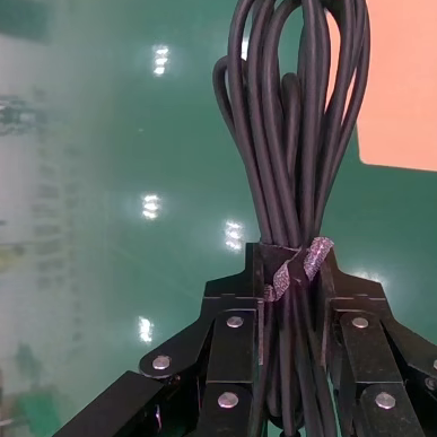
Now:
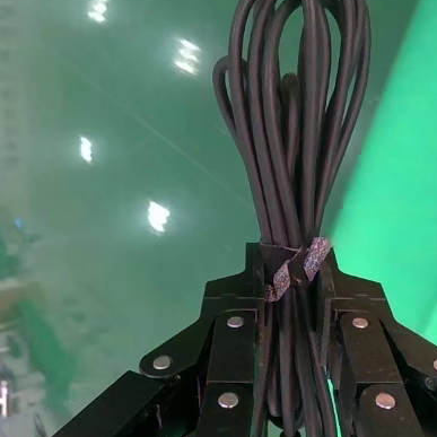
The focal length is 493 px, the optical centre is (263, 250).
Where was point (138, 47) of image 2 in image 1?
hidden
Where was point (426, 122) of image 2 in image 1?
out of view
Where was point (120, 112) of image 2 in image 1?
hidden
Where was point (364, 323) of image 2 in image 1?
on the gripper
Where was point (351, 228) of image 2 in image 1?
out of view
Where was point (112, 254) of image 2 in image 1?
out of view
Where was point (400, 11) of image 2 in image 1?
out of view
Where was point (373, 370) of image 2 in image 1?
on the gripper
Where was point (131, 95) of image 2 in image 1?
hidden
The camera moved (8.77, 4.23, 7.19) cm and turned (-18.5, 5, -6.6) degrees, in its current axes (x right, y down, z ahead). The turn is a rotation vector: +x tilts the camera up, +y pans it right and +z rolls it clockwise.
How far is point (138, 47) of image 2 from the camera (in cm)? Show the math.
In image 1: hidden, so can't triangulate
Estimated depth ≈ 61.6 cm
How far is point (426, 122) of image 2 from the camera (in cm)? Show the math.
In image 1: out of view, so can't triangulate
Estimated depth ≈ 36.9 cm
